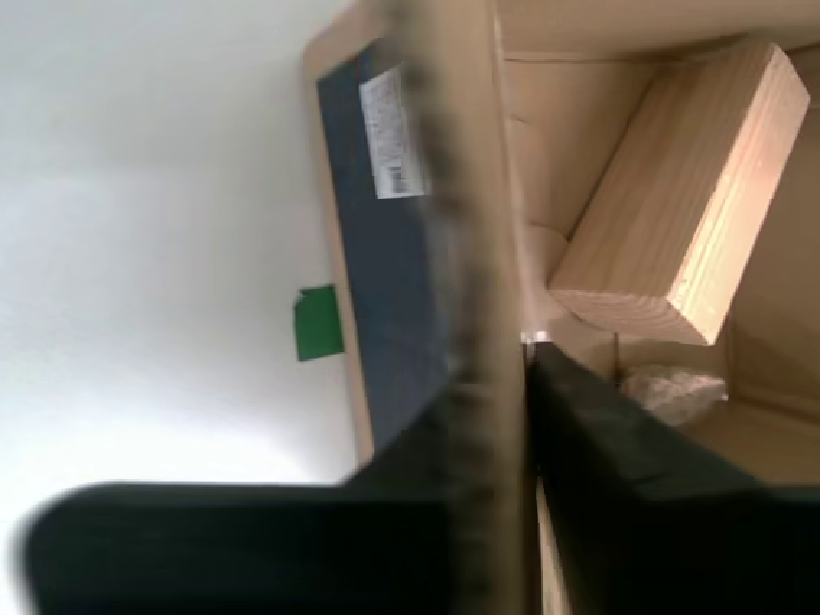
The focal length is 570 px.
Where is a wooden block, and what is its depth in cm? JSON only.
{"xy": [657, 254], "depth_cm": 20.3}
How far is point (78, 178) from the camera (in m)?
0.16
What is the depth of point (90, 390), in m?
0.16
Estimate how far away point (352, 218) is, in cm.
17.2
